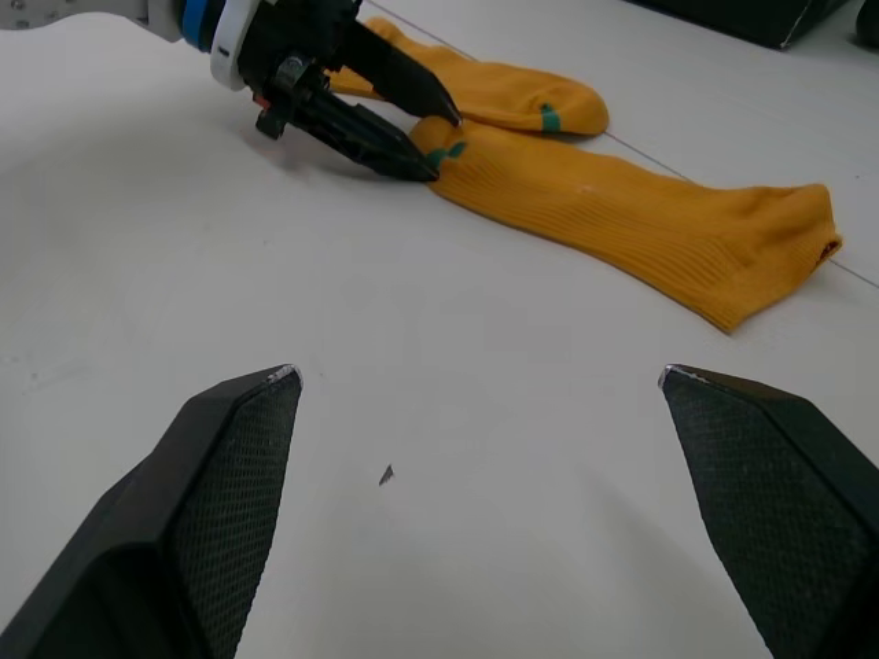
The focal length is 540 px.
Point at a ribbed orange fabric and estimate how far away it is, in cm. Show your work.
Pixel: (724, 253)
Endpoints: (449, 199), (816, 266)
Apparent span = √((816 - 449)² + (266 - 199)²) = 373 px
Physical span ≈ 16.6 cm
Distance from the camera = focal length × physical span / apparent span = 540 × 16.6 / 373 = 24.0 cm
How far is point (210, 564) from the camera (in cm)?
6.4
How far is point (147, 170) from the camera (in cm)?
26.1
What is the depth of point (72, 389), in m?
0.18
